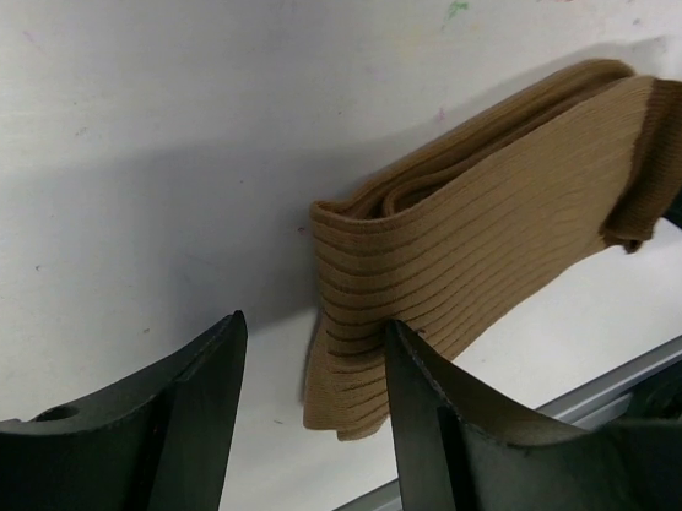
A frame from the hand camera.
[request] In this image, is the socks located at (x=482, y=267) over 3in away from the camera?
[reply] Yep.
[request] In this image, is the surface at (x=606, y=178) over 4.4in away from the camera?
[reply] Yep.
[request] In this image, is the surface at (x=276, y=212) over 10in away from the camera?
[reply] Nope.
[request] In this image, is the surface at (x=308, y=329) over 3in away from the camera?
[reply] Yep.
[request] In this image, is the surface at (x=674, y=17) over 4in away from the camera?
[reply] Yep.
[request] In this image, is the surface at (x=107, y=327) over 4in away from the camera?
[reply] Yep.
